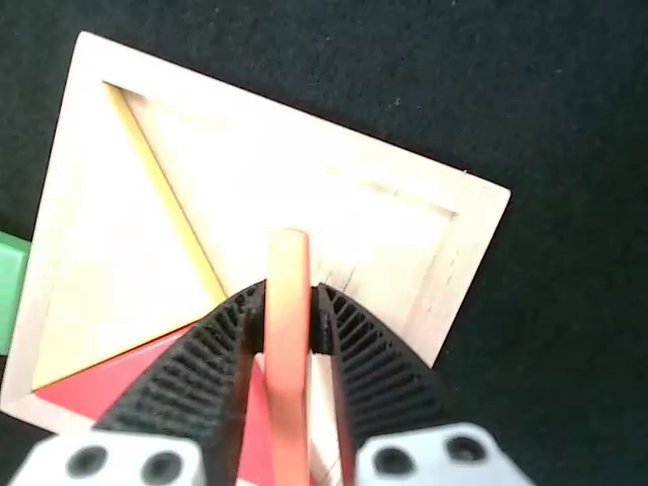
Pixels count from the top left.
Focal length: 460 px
closest to lens, the spot at pixel 525,89 or the spot at pixel 410,417 - the spot at pixel 410,417
the spot at pixel 483,236 z distance from camera - 0.131m
Euclidean the spot at pixel 483,236–the spot at pixel 577,384 - 0.056m
